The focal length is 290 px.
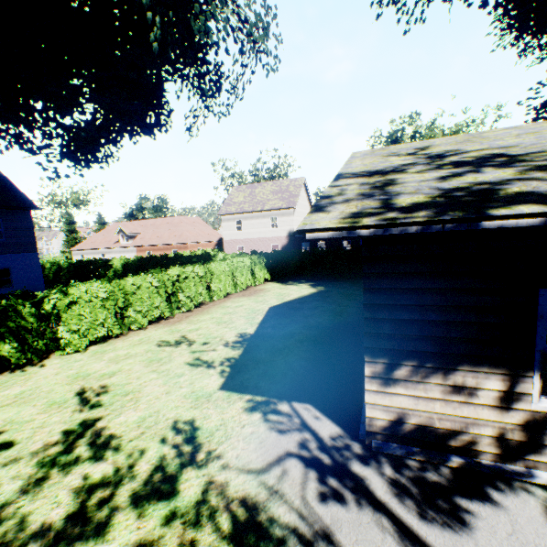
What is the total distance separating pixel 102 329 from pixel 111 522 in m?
8.35

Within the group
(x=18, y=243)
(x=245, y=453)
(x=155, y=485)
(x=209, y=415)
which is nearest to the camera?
(x=155, y=485)

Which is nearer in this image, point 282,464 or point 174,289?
point 282,464

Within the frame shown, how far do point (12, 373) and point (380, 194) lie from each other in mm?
11047

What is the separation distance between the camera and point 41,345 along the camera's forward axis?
9063mm

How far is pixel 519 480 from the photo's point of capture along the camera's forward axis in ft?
13.3

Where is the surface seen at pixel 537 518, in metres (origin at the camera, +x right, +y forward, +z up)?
(3.15, 3.52, -2.93)

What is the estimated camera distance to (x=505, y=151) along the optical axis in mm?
5064

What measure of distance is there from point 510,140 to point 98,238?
57.9m

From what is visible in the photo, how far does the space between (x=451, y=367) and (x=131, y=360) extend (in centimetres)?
856

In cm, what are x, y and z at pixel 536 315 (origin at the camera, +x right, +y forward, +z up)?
(331, 375, -54)

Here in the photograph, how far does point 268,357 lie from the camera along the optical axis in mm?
8618

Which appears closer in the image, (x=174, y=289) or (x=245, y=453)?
(x=245, y=453)

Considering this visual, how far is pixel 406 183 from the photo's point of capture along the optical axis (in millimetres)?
4297

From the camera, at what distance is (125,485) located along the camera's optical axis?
428 cm

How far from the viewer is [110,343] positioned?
10748mm

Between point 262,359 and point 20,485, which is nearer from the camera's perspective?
point 20,485

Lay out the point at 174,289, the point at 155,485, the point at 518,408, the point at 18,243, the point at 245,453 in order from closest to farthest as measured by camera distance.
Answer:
the point at 518,408 < the point at 155,485 < the point at 245,453 < the point at 174,289 < the point at 18,243

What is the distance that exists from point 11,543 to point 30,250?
993 inches

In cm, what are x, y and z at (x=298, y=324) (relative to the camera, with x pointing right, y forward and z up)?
(97, 1164, -205)

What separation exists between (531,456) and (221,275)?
15.0m

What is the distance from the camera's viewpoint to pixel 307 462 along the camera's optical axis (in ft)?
14.9

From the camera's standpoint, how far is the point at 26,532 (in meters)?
3.61
